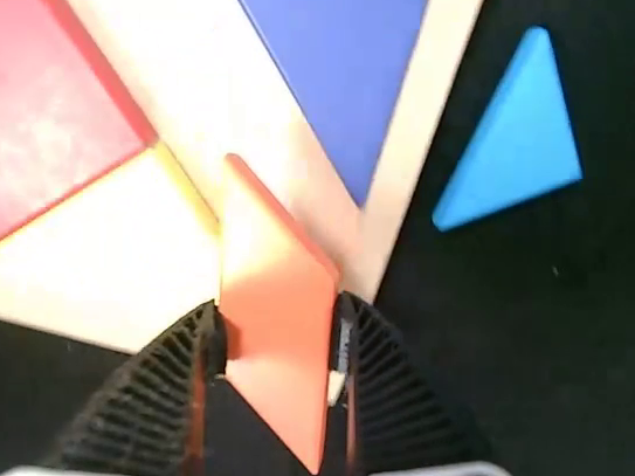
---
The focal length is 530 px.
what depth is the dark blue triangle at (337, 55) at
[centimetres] 11.9 cm
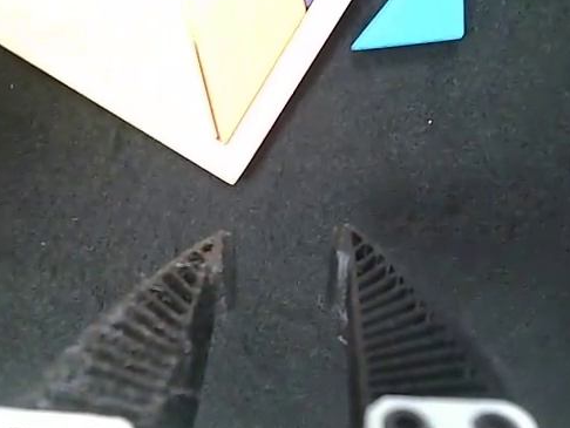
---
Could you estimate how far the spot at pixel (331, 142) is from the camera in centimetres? 18.1 cm
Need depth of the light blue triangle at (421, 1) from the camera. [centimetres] 16.2 cm
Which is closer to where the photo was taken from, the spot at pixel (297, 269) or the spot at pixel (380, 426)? the spot at pixel (380, 426)
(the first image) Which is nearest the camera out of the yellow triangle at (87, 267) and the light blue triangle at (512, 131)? the light blue triangle
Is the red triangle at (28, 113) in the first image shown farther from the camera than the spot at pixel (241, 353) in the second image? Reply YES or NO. NO
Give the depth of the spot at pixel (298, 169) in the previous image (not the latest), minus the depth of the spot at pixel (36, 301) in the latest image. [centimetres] -6.3 cm
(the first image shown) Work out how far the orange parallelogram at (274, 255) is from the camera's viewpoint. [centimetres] 11.4 cm
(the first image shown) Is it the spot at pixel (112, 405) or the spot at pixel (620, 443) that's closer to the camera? the spot at pixel (112, 405)
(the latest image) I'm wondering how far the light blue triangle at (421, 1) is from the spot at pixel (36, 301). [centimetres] 16.8 cm
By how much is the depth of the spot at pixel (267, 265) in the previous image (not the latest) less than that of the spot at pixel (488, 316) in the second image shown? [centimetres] 8.7 cm
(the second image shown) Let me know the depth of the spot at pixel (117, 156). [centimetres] 18.0 cm
